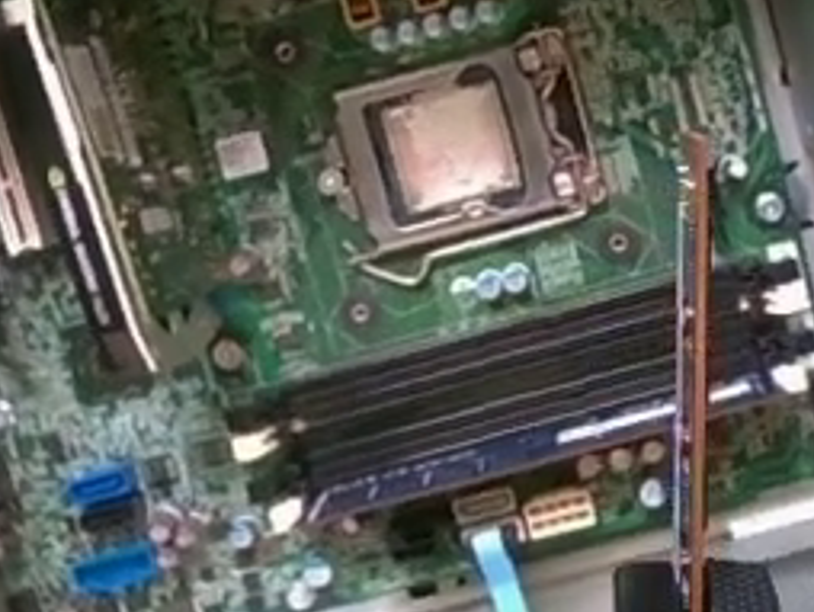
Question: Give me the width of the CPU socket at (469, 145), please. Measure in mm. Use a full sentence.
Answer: The width of the CPU socket at (469, 145) is 47 millimetres.

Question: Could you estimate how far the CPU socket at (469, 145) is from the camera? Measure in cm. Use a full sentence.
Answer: The estimated depth of the CPU socket at (469, 145) from the camera is 34.9 centimetres.

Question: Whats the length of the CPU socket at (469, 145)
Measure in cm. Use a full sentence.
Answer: The maximum extent of the CPU socket at (469, 145) is roughly 6.7 centimetres.

